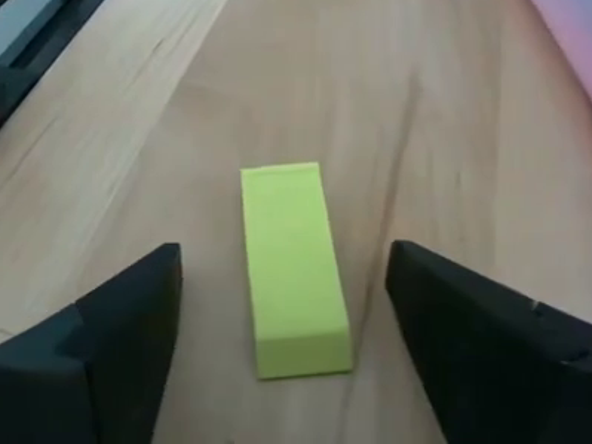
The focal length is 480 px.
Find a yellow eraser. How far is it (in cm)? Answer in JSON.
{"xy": [301, 322], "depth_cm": 8.9}
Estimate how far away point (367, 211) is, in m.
0.106
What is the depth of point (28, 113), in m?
0.133
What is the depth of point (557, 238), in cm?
9.9
